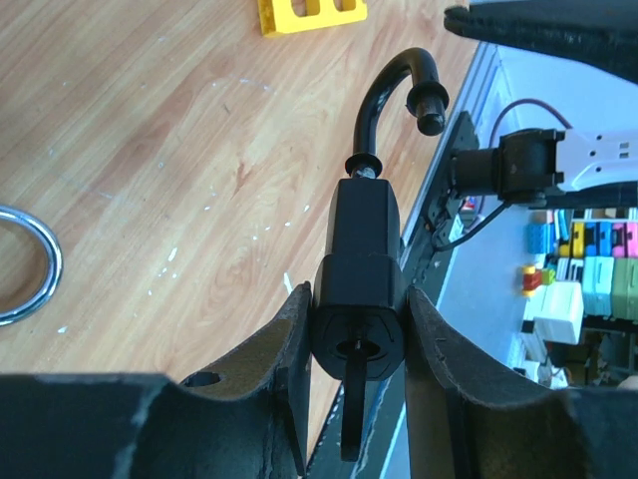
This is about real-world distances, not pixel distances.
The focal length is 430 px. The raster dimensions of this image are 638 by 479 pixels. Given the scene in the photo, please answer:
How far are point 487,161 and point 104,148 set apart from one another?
0.43 m

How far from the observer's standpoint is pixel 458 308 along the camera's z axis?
607 mm

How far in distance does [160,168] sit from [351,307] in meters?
0.20

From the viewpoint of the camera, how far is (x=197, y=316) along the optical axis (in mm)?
291

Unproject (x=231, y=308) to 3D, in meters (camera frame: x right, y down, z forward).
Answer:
(-0.060, 0.049, 0.312)

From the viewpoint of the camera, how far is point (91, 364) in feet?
0.80

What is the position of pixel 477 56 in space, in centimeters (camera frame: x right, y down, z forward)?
(24.9, -28.8, 65.5)

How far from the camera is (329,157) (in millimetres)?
389

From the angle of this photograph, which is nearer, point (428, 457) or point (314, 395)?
point (428, 457)

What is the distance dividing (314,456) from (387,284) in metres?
0.33

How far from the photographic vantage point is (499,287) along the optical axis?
75.0cm

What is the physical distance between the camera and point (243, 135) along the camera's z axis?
0.32 m

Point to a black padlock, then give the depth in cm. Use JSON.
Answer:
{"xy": [363, 224], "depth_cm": 12.6}

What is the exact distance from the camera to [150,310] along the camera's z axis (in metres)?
0.27

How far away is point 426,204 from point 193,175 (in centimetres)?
32.1

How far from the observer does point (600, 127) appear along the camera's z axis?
28.94 inches

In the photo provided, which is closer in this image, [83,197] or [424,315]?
[424,315]

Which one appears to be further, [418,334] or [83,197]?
[83,197]
